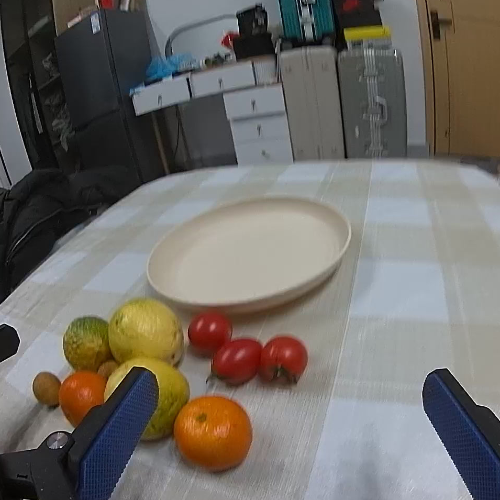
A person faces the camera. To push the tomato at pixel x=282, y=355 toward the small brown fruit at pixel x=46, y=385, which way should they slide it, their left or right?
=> right
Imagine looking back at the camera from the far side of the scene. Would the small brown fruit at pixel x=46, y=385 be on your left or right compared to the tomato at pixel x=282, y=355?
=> right
